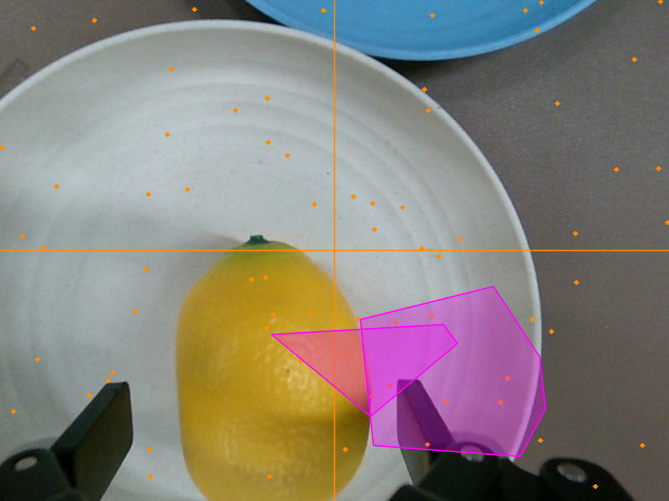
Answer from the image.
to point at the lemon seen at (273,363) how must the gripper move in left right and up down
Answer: 0.4 cm right; 2.4 cm up
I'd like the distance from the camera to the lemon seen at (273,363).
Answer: 12.9 cm
